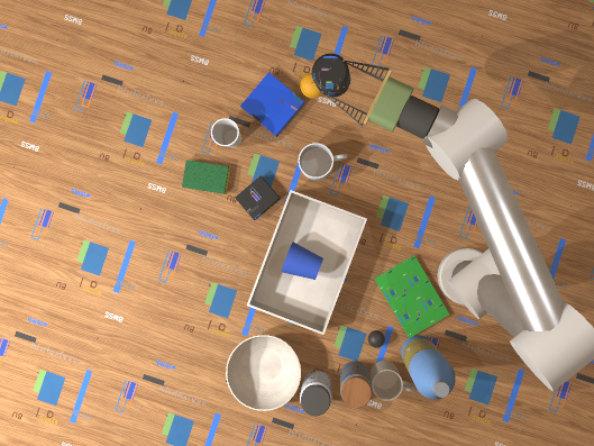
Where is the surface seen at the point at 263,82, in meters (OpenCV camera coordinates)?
(-0.084, -0.356, 1.405)

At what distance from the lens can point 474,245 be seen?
1.398 m

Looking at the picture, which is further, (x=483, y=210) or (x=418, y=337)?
(x=418, y=337)

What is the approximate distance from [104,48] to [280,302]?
2.624 ft

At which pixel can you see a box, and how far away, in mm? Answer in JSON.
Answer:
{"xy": [257, 198], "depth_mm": 1407}

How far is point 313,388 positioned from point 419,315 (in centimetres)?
32.3

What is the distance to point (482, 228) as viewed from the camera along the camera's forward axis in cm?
101.9

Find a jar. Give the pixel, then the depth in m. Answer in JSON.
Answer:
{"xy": [316, 393], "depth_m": 1.302}

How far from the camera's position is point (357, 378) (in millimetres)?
1277

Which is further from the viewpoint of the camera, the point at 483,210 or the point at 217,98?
the point at 217,98

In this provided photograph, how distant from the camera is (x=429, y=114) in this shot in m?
1.031

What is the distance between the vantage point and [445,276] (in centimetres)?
136.9

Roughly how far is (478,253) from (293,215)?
1.558ft

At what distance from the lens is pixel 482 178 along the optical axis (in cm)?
100.0

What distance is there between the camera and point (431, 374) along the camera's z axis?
3.738ft

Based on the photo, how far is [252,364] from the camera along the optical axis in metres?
1.435

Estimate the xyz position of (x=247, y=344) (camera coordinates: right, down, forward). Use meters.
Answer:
(-0.122, 0.302, 1.408)

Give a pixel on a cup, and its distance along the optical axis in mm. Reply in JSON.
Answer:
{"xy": [226, 133], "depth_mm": 1436}

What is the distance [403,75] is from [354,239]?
441mm
